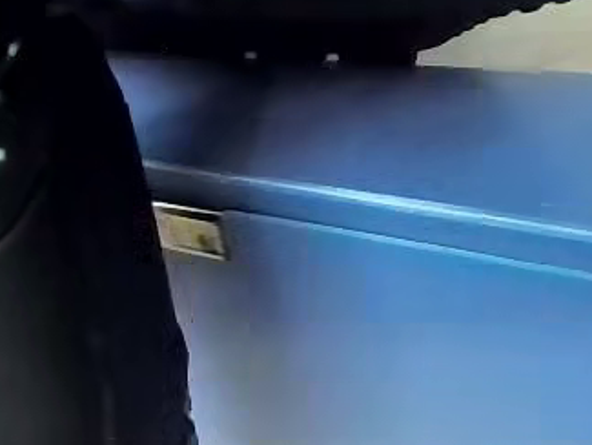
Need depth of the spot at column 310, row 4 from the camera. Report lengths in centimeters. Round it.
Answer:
About 6 centimeters
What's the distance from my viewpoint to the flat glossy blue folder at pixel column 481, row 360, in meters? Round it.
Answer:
About 0.10 meters
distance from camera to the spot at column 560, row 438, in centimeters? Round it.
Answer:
About 11 centimeters
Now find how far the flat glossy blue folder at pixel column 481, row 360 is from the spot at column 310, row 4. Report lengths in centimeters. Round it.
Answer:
About 7 centimeters
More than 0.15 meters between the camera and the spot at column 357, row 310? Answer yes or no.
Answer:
No
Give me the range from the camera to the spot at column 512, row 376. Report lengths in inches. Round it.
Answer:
About 4 inches
